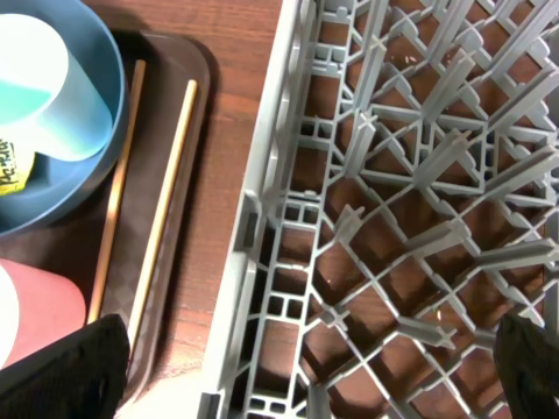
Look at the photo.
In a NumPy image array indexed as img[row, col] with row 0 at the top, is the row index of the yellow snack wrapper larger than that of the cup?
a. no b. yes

b.

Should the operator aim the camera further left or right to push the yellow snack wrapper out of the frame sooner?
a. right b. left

a.

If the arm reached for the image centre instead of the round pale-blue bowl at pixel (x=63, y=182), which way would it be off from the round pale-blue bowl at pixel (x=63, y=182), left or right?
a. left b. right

b.

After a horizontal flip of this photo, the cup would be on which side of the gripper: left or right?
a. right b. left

a.

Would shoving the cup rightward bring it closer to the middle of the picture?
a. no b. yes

b.

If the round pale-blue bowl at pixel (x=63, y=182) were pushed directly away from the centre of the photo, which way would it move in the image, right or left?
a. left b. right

a.

